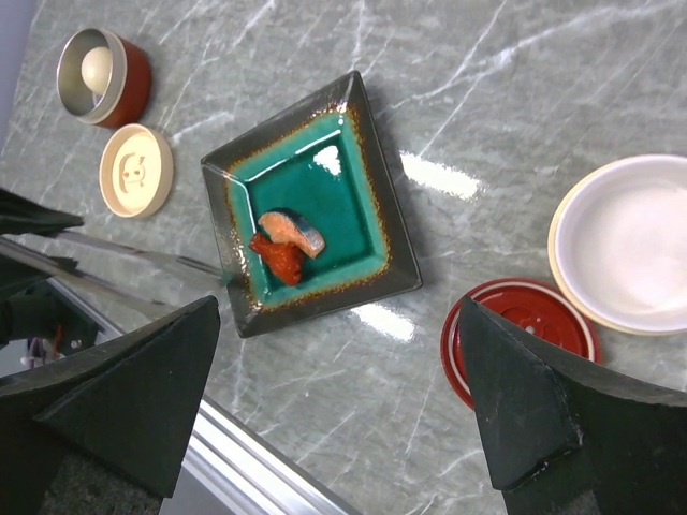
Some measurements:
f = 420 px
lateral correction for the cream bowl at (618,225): right
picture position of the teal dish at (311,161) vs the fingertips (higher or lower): higher
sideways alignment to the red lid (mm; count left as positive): -147
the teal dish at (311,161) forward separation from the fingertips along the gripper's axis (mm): 259
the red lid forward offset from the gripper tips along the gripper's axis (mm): 102
